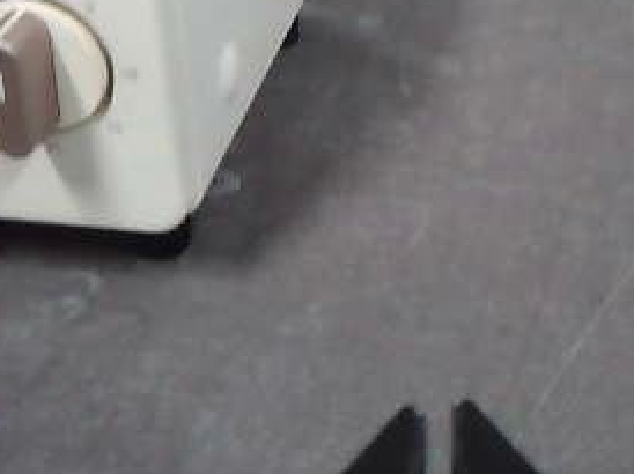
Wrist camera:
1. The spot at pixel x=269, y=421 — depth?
About 0.275 meters.
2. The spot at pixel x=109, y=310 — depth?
About 0.310 meters.
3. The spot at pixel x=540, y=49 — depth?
About 0.433 meters.
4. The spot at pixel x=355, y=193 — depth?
About 0.355 meters.
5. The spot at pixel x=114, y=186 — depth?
About 0.287 meters.
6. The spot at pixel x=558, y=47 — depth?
About 0.435 meters.
